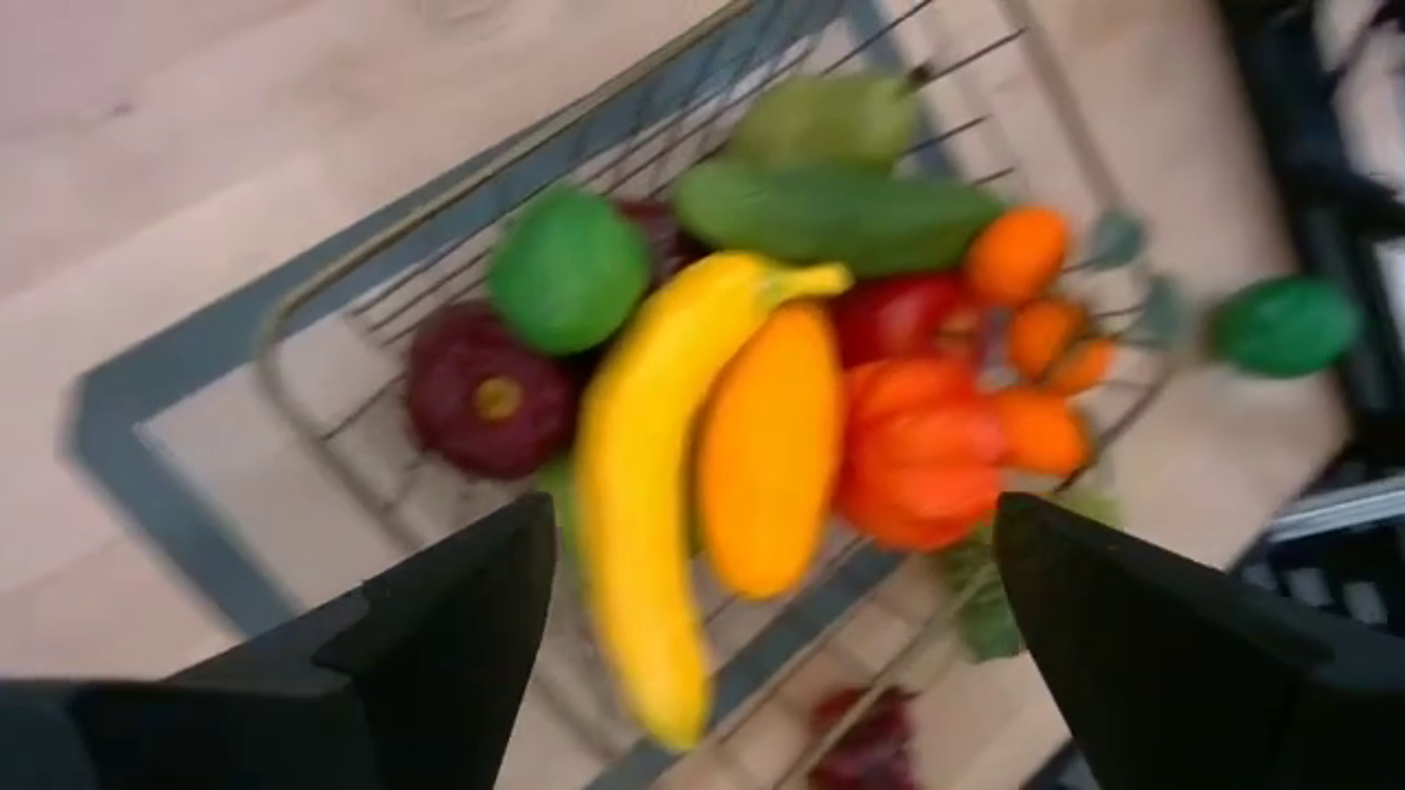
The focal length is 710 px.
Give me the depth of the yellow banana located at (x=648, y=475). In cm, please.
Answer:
23.4cm.
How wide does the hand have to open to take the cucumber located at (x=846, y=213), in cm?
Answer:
3.9cm.
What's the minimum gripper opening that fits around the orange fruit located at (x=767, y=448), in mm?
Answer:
53mm.
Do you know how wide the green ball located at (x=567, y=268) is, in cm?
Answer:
4.2cm.
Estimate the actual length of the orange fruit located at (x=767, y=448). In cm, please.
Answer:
9.8cm.
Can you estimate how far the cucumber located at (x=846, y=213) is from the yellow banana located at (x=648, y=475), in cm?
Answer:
12.2cm.
